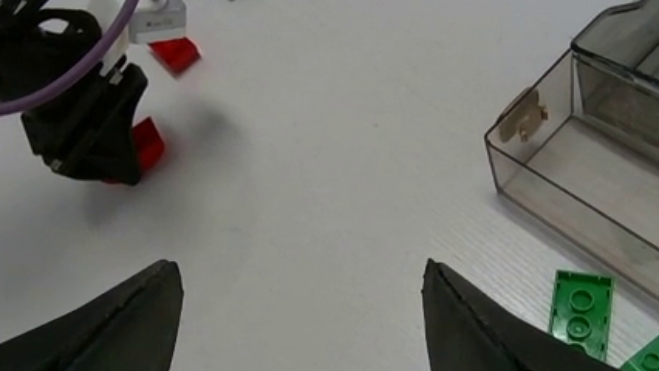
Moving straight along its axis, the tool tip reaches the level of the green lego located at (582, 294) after 103 mm.
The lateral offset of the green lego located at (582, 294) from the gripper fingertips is 155 mm to the right.
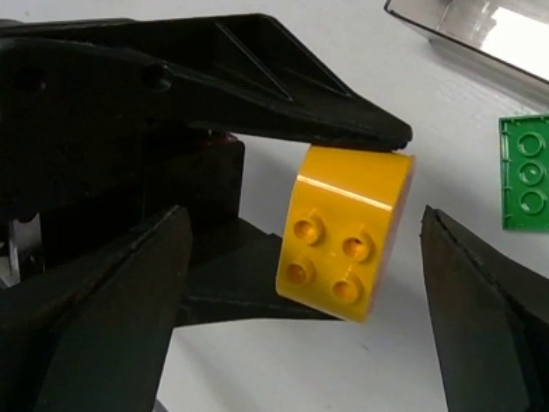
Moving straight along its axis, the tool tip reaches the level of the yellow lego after 13 mm.
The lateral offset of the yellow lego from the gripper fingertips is 12 mm to the right.
